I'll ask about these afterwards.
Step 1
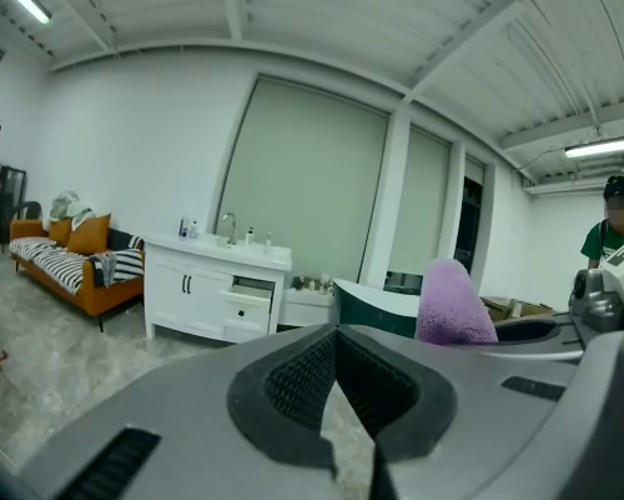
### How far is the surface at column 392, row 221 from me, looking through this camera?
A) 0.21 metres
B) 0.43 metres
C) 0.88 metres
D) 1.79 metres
D

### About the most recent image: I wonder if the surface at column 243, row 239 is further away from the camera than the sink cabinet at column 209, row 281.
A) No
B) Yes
B

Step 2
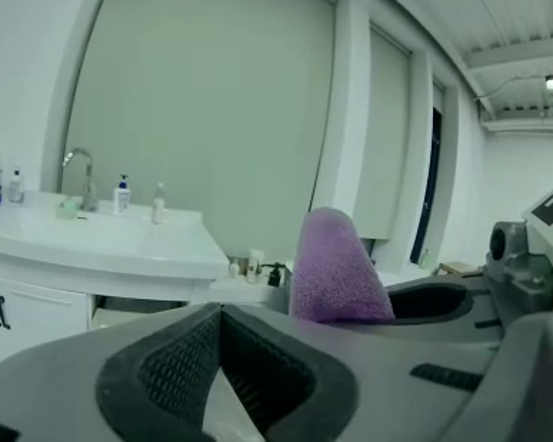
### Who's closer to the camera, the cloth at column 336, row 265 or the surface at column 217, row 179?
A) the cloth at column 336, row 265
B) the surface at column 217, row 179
A

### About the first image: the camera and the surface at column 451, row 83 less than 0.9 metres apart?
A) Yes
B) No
B

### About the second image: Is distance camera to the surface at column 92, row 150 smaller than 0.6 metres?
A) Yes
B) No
B

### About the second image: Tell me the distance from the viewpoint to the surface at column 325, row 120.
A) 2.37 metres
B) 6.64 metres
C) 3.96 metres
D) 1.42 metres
D

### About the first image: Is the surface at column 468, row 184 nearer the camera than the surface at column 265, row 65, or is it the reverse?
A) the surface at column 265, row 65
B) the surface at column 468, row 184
A

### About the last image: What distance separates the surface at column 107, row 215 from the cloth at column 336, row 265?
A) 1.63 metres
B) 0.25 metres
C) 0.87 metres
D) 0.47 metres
C

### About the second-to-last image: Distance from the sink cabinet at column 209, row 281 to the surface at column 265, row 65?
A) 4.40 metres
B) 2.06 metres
B

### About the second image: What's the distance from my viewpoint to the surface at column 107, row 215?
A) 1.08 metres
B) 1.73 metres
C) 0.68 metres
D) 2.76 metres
C

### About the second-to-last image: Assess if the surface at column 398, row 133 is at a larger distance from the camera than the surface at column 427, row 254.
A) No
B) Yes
A

